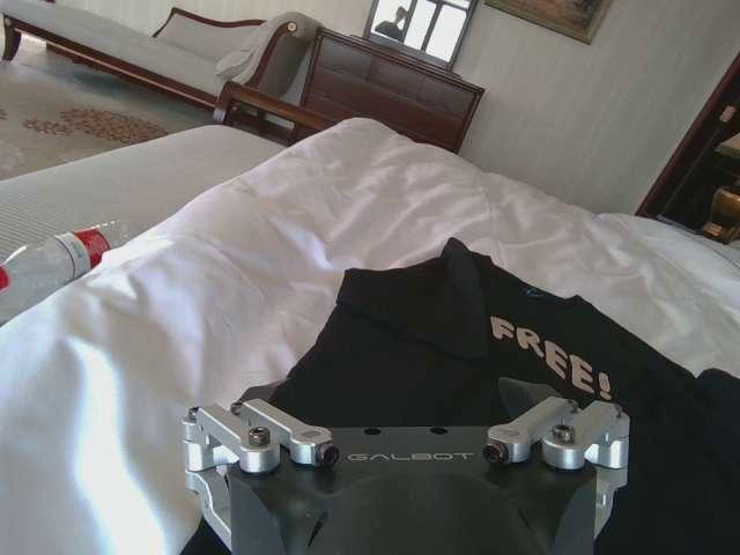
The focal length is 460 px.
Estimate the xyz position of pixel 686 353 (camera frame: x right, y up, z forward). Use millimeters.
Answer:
(530, -117, 762)

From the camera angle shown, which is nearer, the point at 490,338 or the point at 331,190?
the point at 490,338

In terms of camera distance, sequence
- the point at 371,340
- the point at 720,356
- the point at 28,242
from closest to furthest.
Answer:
1. the point at 371,340
2. the point at 28,242
3. the point at 720,356

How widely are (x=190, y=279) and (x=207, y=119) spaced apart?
334.5 centimetres

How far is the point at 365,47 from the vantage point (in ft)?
9.643

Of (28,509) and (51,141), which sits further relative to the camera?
(51,141)

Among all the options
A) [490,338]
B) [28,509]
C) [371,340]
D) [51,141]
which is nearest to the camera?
[28,509]

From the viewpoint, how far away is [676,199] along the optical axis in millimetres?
3380

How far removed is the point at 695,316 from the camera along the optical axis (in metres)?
0.931

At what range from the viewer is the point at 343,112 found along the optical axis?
122.78 inches

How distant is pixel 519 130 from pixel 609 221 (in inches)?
83.14

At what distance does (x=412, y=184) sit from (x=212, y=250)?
72.8cm

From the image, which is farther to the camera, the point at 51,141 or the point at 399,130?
the point at 399,130

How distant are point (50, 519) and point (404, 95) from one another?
314.6cm

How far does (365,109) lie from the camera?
309.3 cm

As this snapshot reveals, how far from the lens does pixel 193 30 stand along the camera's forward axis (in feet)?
10.931

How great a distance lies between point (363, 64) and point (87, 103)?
1.732m

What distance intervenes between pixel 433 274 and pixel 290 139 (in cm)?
300.7

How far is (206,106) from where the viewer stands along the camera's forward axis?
3152 millimetres

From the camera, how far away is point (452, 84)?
9.770 feet

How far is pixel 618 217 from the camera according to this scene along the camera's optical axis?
171.1cm

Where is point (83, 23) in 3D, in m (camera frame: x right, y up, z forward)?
(-1.841, 1.669, 2.900)

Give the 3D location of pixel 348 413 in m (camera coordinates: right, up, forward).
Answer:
(-0.018, -0.104, 0.365)
